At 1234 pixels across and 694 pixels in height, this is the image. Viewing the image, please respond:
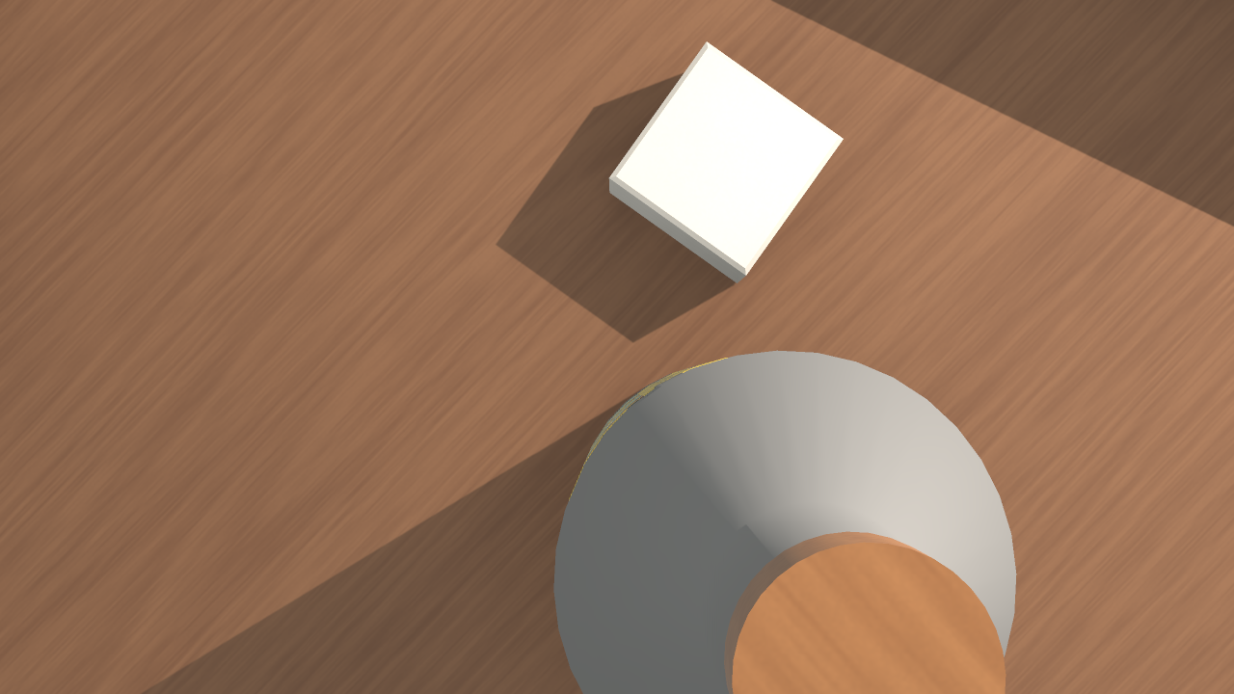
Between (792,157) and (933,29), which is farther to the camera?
(933,29)

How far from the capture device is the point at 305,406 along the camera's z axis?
53.2 cm

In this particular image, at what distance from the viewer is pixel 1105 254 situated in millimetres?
532

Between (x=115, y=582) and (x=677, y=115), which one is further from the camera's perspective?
(x=115, y=582)

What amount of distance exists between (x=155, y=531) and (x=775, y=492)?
0.892ft

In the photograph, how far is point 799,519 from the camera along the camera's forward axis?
0.902 feet

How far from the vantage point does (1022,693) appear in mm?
530

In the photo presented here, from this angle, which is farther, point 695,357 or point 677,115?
point 695,357

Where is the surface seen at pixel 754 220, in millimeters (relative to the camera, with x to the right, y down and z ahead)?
(32, -30, 493)

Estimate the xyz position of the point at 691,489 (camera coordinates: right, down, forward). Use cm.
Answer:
(1.1, 2.1, 31.2)

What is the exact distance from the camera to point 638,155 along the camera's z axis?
493 millimetres

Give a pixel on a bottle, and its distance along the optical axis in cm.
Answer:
[781, 541], 26.2 cm

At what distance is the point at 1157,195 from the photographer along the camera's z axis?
0.533 m

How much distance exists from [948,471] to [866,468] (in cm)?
2.5

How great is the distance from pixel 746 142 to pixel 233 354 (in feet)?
0.466

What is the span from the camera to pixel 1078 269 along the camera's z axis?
532mm

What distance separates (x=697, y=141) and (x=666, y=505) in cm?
19.3

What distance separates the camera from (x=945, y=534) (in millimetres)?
312
